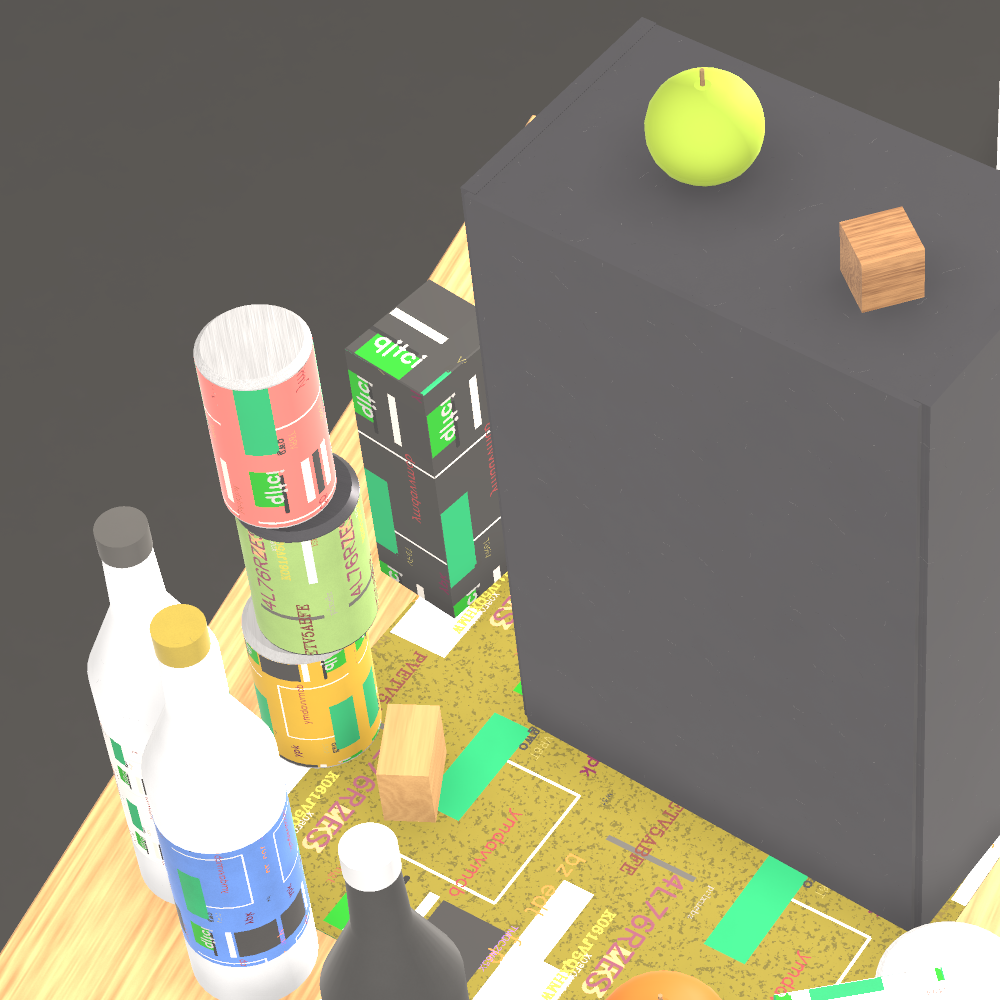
(1) If you measured straight from the box at 429,448 to the bottle at 224,825 with a ruler, what would you get in m? Leave out the unit.
Solution: 0.31
(2) How far apart, point to point, are the spot at pixel 817,412 and the can at 314,574 in m? Leave out the unit.
Solution: 0.38
(3) Which is farther away in this picture, the can at 314,574 or the spot at pixel 93,742?
Solution: spot at pixel 93,742
(4) How far is the box at 429,448 from me, looking through this camera in m? Leave out the unit.
Solution: 2.06
(5) distance from the spot at pixel 93,742 to the spot at pixel 294,887 in m? Leave out the unit.
Solution: 1.37
(6) How far from the camera would you say the bottle at 224,825 is in m? Leave out the unit.
Solution: 1.87
(7) How much distance separates the camera from the spot at pixel 294,887 in m? Leave out the unit.
Solution: 1.95
